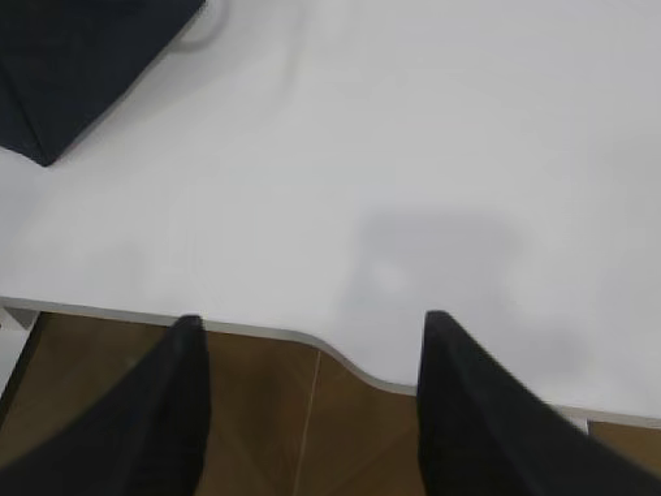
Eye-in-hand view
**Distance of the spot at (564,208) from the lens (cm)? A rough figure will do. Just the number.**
43

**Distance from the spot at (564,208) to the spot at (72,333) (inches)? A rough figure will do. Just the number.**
40

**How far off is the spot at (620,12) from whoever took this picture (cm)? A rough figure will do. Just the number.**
53

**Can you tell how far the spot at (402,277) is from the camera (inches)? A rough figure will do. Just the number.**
16

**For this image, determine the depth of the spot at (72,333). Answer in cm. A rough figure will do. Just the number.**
119

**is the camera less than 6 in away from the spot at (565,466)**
yes

